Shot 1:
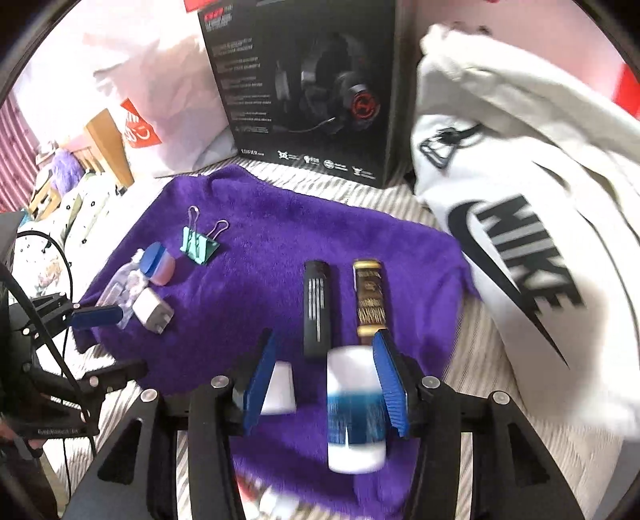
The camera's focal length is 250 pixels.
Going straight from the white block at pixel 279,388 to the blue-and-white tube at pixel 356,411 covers 5 centimeters.
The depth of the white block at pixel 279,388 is 14 centimeters.
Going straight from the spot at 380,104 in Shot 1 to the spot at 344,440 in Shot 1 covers 25 centimeters.
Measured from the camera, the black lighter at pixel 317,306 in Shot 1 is 18 centimeters away.
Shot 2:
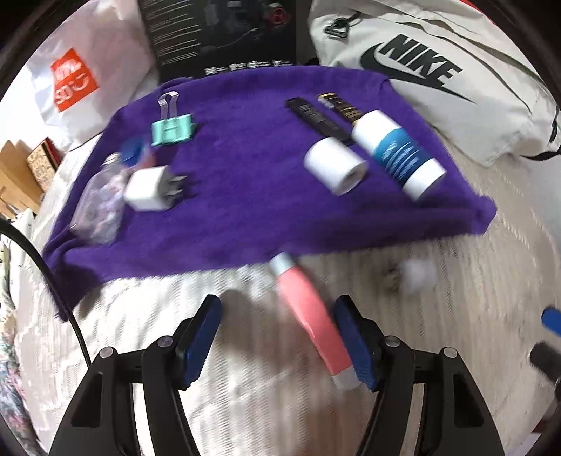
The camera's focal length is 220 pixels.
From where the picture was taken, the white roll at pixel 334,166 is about 12 centimeters away.
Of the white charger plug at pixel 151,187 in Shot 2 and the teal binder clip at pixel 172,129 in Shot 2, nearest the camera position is the white charger plug.
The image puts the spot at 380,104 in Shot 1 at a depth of 18 centimeters.
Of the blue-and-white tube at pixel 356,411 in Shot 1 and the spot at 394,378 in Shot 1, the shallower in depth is the spot at 394,378 in Shot 1.
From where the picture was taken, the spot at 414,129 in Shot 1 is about 20 centimeters away.
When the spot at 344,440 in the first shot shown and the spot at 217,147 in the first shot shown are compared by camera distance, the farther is the spot at 217,147 in the first shot shown.
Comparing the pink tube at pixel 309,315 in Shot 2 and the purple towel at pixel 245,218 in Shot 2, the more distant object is the purple towel.
